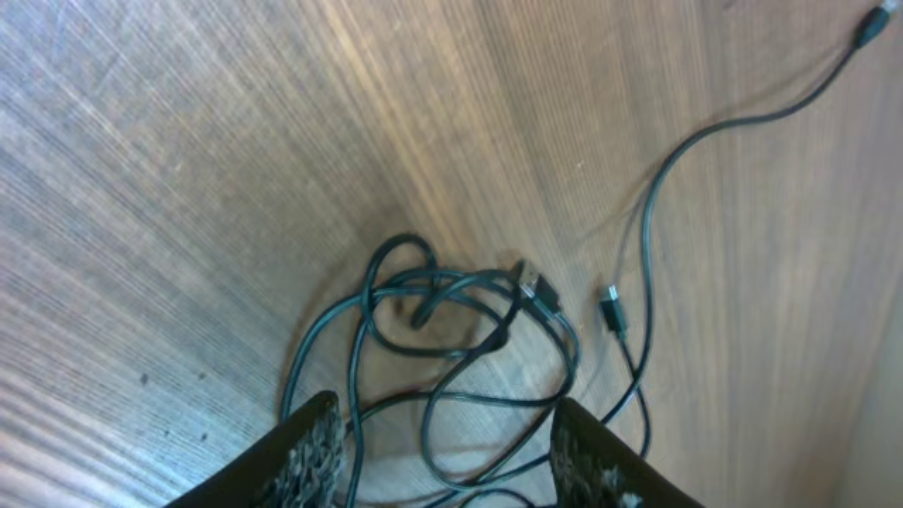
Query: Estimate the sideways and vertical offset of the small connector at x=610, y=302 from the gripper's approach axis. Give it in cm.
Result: right 8 cm / down 5 cm
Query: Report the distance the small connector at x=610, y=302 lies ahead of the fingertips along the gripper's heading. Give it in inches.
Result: approximately 5 in
